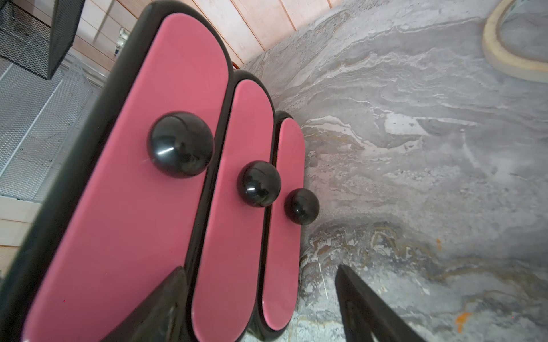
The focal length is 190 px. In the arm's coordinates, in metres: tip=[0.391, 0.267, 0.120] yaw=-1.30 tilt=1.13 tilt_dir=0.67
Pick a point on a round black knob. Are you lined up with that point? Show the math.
Round black knob: pixel (180, 144)
Spot straight below the gripper: (341, 282)
Offset right in the picture ≈ -0.004 m
Offset up in the picture ≈ 0.048 m
Picture right, in the arm's axes = (cos(yaw), sin(yaw)) = (cos(-1.30), sin(-1.30)) = (0.267, -0.964)
Picture up, in the arm's axes = (-sin(yaw), cos(yaw)) = (0.964, 0.267)
Move = offset right · picture right + offset up · picture up = -0.004 · (0.267, -0.964) + 0.048 · (0.964, 0.267) = (0.045, 0.017) m
New position = tip + move = (0.391, 0.267) + (0.045, 0.017) = (0.436, 0.284) m
Distance to move = √(0.045² + 0.017²) = 0.048 m
Lined up (within 0.02 m)? 0.048 ≥ 0.02, so no
